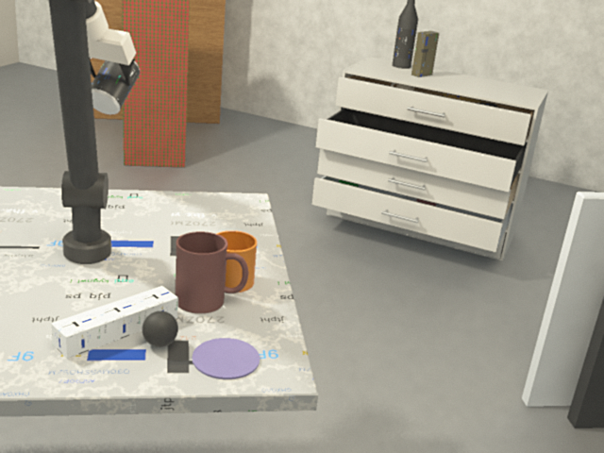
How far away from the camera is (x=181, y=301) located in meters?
1.207

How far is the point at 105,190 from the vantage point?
1289mm

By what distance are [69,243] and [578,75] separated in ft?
9.222

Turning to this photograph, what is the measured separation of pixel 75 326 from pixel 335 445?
0.965 meters

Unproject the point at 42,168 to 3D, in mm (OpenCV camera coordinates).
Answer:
(-1107, -248, 3254)

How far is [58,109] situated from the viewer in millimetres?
3987

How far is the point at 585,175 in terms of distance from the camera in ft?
11.844

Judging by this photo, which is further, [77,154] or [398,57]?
[398,57]

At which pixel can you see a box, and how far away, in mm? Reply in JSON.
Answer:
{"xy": [109, 322], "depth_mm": 1099}

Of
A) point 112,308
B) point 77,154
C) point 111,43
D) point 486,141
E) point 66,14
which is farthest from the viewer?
point 486,141

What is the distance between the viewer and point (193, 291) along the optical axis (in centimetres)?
118.9

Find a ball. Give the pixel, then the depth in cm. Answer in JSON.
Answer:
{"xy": [159, 328], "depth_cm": 108.7}

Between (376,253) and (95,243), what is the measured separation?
163.3 centimetres

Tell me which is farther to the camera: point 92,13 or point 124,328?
point 92,13

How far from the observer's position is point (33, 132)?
3.637 meters

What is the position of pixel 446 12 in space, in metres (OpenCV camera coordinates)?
(0.684, -1.009, 3.594)

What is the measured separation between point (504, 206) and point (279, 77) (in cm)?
183.8

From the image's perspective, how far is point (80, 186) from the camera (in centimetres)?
125.9

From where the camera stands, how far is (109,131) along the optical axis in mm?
3747
